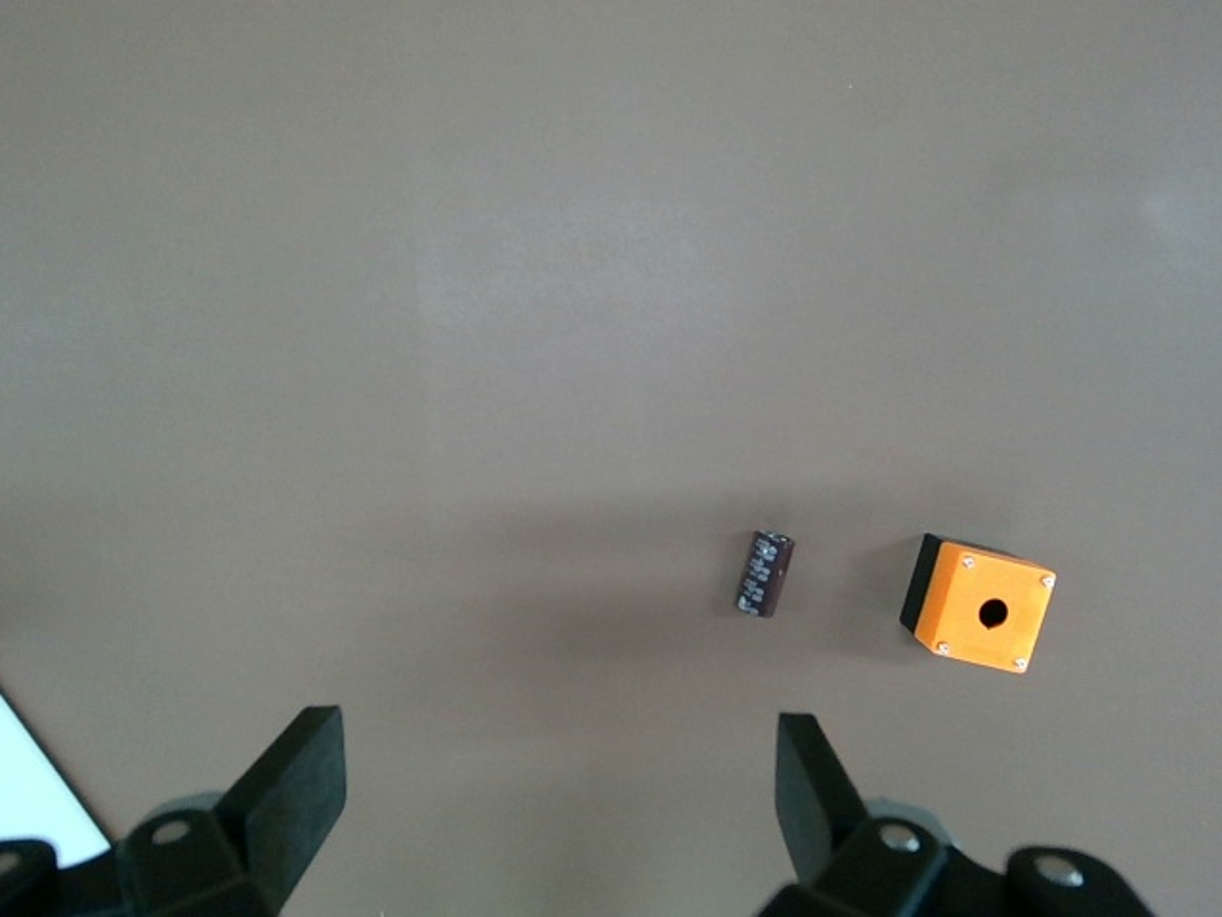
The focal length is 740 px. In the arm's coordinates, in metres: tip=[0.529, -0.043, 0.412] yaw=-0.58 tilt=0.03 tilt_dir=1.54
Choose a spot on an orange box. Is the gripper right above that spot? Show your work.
Orange box: at (978, 600)
Where the gripper would land: (604, 489)
Offset right in the image ≈ 0.263 m
Offset up in the image ≈ -0.075 m
Image right, in the arm's axes = (cos(yaw), sin(yaw)) = (cos(-0.58), sin(-0.58)) = (0.836, -0.548)
Image up, in the arm's axes = (-sin(yaw), cos(yaw)) = (0.548, 0.836)
Move = offset right · image right + offset up · image up = 0.263 · (0.836, -0.548) + (-0.075) · (0.548, 0.836) = (0.179, -0.207) m
Target = tip + move = (0.529, -0.043) + (0.179, -0.207) = (0.708, -0.250) m
Distance to move = √(0.179² + (-0.207)²) = 0.274 m
Lined up (within 0.02 m)? 0.274 ≥ 0.02, so no
